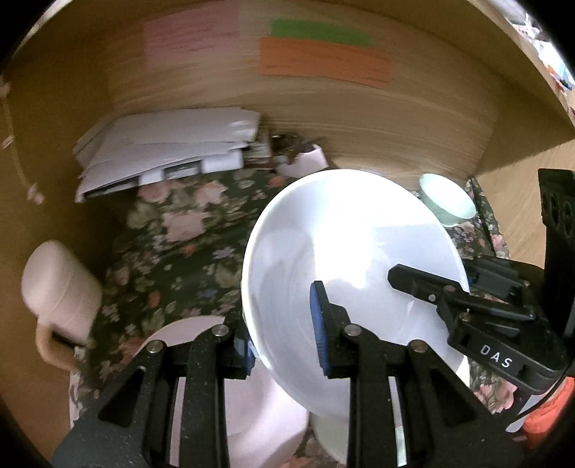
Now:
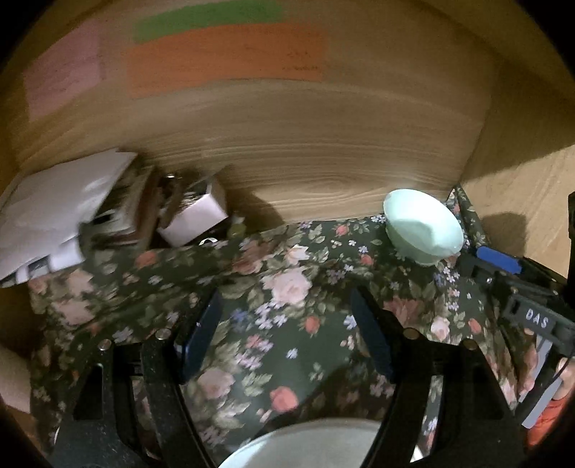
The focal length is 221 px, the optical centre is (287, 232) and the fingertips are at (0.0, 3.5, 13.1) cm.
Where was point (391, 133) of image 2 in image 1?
[429, 131]
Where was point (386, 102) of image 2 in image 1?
[426, 109]
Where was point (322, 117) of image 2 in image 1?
[385, 114]
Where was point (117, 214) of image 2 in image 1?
[260, 146]
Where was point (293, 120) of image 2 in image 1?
[366, 113]
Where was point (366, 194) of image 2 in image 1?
[408, 174]
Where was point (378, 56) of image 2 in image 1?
[423, 78]
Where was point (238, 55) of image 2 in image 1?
[338, 63]
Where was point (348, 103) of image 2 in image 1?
[402, 106]
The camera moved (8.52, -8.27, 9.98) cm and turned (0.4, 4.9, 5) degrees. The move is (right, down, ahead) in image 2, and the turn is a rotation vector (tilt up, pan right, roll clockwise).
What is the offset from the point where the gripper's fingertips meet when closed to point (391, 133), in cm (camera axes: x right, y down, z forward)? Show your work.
Match in image 1: (429, 131)
Lens distortion: too large to triangulate
Estimated depth ≈ 25.5 cm
Right of the camera ≈ 14.2 cm
Down from the camera ≈ -13.5 cm
From the fingertips = (right, down, depth) − fingertips = (14.2, -13.5, 25.5) − (0.0, 3.5, 13.1) = (14.2, -17.0, 12.4) cm
Between the fingers? no
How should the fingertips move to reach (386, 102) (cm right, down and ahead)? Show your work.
Match in image 1: (426, 109)
Lens distortion: too large to triangulate
Estimated depth ≈ 22.0 cm
Right of the camera ≈ 12.3 cm
Down from the camera ≈ -16.1 cm
From the fingertips = (right, down, depth) − fingertips = (12.3, -16.1, 22.0) − (0.0, 3.5, 13.1) = (12.3, -19.6, 8.9) cm
Between the fingers? no
